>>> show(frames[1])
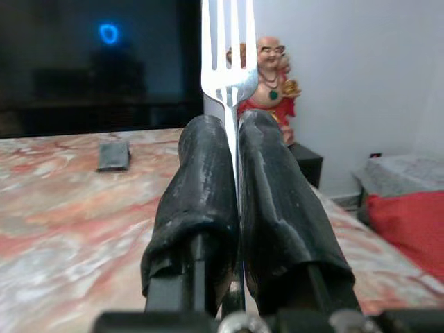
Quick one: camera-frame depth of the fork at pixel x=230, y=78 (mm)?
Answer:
114 millimetres
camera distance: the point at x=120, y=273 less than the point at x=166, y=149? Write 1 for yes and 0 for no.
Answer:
1
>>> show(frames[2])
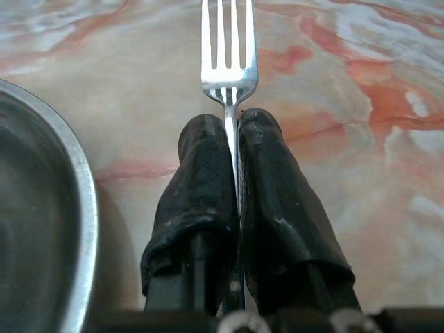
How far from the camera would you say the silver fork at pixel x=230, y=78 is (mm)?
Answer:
117 millimetres
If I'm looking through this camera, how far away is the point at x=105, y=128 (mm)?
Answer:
156 millimetres
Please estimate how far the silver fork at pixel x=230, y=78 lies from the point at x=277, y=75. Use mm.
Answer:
88 millimetres
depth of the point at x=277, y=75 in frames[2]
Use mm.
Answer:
194 millimetres
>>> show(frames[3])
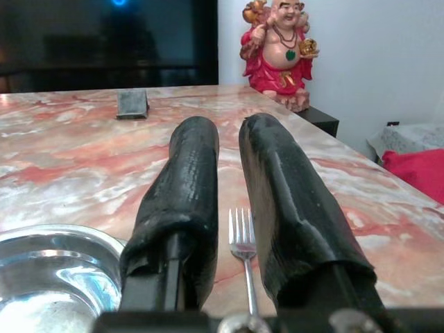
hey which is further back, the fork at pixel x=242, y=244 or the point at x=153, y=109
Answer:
the point at x=153, y=109
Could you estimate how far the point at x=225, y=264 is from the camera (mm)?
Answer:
237 millimetres
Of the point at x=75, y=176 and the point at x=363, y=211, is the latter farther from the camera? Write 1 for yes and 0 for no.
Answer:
0
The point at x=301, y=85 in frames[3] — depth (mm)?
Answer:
1225 millimetres
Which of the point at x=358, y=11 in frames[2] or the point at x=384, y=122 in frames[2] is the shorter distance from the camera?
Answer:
the point at x=384, y=122 in frames[2]
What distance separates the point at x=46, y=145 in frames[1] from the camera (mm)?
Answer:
749 millimetres
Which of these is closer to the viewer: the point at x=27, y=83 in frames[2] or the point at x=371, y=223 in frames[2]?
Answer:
the point at x=371, y=223 in frames[2]
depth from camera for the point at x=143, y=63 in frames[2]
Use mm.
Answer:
196 millimetres
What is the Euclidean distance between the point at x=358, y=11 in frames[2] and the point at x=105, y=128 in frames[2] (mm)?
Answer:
253 millimetres
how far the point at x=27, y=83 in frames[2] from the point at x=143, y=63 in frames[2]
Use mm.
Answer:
75 millimetres
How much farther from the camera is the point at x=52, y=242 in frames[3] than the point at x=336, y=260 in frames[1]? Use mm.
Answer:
127 millimetres
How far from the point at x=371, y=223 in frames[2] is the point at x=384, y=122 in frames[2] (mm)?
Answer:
75 millimetres
